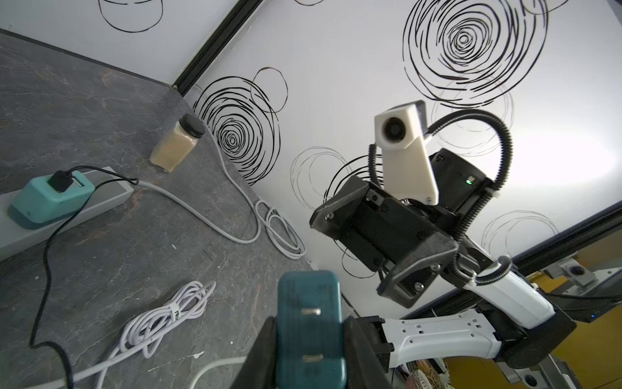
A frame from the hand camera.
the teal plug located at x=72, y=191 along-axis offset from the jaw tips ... 12.0 centimetres
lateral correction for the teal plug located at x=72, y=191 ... left: 22.0 centimetres
